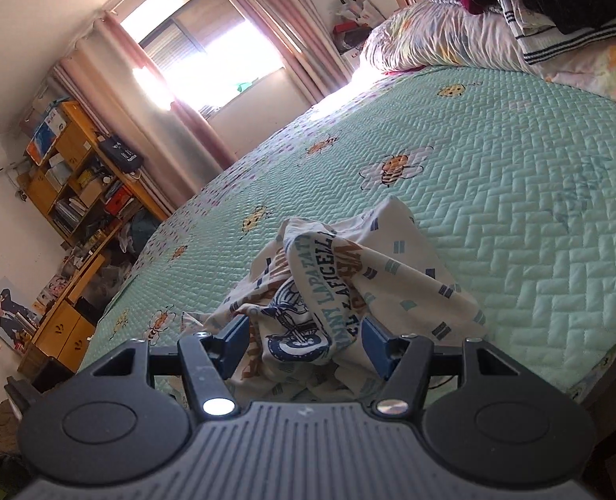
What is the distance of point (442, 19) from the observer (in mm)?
580

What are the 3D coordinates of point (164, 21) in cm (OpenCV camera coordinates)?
(-159.0, -255.0, 224.5)

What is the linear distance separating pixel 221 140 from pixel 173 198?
65.6cm

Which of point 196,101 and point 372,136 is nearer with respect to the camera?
point 372,136

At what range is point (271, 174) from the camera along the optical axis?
89.9 centimetres

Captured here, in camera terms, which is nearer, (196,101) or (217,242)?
(217,242)

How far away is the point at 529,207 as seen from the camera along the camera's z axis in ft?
0.740

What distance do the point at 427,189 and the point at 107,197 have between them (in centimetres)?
257.2

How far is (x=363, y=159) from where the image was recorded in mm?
556

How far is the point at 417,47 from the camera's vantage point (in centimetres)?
74.2

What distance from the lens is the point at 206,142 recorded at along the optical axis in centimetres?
229.7

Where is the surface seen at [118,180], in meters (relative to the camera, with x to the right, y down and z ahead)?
(-1.580, -0.578, 2.046)

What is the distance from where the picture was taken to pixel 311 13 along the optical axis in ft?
6.145

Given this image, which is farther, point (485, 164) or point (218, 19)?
point (218, 19)

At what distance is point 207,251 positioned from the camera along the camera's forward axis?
0.721 m

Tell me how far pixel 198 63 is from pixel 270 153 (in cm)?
229.3

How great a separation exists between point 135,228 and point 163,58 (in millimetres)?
1979

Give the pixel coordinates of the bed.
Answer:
(505, 171)
